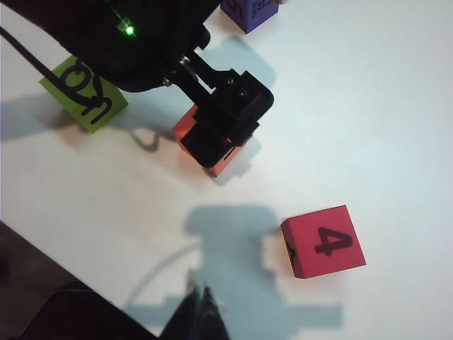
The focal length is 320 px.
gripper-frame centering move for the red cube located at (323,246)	Right: 8.1 cm; down: 10.9 cm
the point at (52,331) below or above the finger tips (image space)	Below
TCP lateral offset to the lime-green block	Left: 14.8 cm
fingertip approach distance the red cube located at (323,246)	13.0 cm
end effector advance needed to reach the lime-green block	25.1 cm
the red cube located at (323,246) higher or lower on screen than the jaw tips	Higher
